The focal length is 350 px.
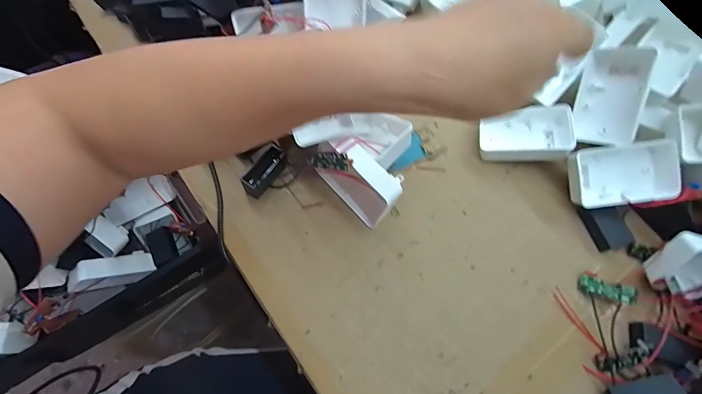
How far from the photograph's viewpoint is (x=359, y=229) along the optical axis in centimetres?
34.5

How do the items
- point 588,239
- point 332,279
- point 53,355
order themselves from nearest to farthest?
point 332,279, point 588,239, point 53,355

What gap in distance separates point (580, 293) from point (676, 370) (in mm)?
89

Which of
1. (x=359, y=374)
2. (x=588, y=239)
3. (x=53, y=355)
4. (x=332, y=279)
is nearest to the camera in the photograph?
(x=359, y=374)

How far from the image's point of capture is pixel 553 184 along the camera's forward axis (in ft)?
1.225

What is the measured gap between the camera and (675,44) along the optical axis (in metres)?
0.370

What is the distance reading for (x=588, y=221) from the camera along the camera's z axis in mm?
360

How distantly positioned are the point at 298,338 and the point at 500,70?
0.256 metres

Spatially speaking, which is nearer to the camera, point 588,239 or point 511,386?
point 511,386

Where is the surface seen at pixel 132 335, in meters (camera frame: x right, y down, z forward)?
(-0.386, 0.244, 0.612)

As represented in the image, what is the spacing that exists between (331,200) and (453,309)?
15.7 cm

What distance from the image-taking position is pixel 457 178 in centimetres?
37.9

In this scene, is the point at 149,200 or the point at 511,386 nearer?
the point at 511,386

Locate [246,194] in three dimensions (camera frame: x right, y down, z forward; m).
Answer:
(-0.105, -0.002, 0.349)

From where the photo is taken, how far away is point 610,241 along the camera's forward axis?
1.129ft

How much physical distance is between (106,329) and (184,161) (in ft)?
1.572

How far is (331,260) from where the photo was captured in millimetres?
331

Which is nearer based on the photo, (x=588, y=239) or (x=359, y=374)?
(x=359, y=374)

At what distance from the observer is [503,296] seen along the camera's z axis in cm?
32.9

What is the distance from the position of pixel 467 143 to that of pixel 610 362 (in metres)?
0.245

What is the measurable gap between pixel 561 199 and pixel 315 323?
11.15 inches

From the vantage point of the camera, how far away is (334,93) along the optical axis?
176 mm

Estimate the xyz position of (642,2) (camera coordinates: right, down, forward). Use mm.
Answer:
(296, -197, 351)
